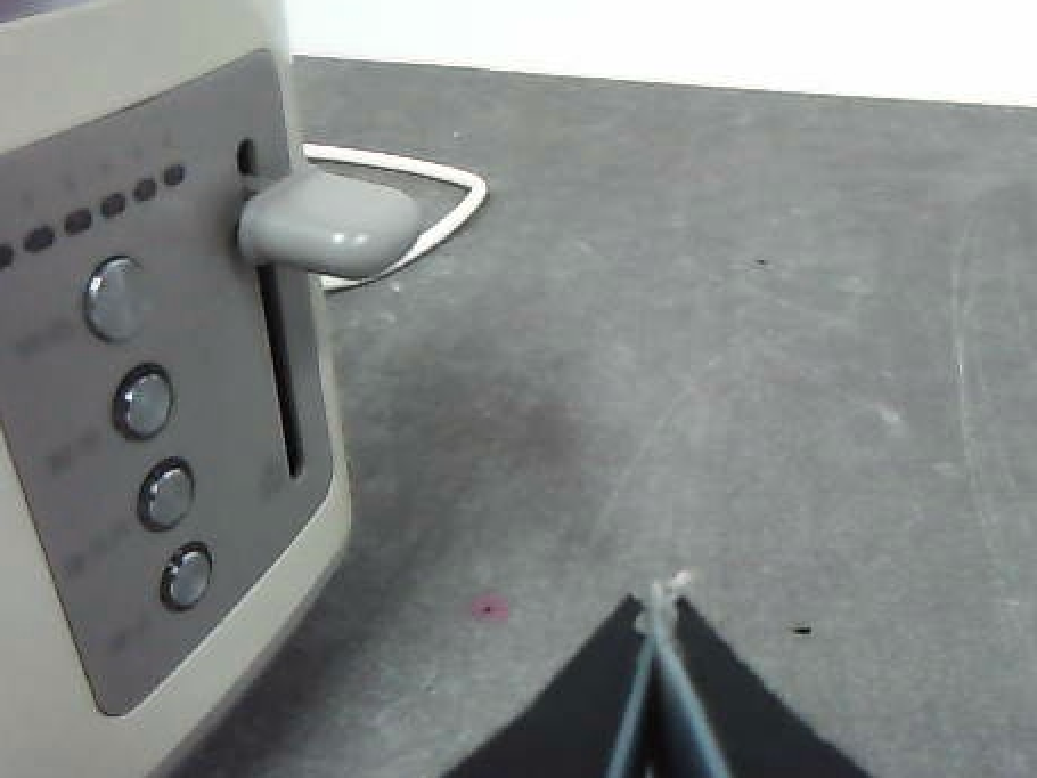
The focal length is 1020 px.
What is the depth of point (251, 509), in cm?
22.2
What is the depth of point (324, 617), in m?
0.281
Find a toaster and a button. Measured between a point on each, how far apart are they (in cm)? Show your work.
Toaster: at (140, 493), depth: about 18.6 cm
Button: at (115, 304), depth: about 17.1 cm
Offset across the image: about 3.3 cm
Depth offset = 18.6 - 17.1 = 1.5 cm
Straight-line distance = sqrt(offset across the image^2 + depth offset^2) = sqrt(3.3^2 + 1.5^2) = 3.6 cm
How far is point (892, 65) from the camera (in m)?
0.709
